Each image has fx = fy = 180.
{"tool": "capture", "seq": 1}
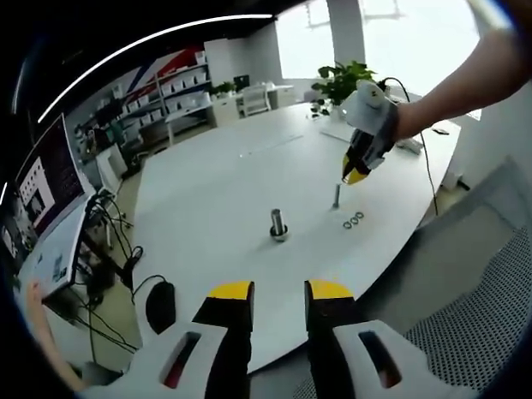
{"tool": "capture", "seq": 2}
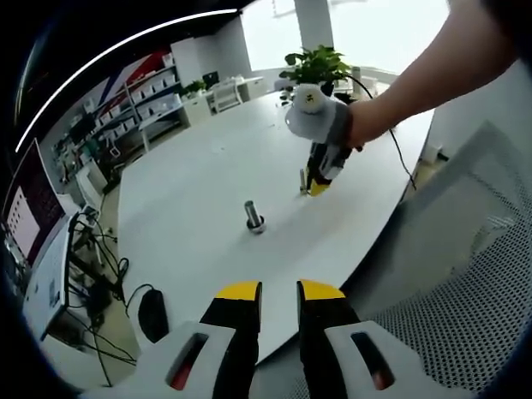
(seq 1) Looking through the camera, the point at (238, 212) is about 43.9 cm away.
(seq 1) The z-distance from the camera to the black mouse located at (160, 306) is 24.5 cm.
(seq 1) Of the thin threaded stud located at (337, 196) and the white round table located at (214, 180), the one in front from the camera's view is the thin threaded stud.
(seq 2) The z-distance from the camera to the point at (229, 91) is 270.1 cm.
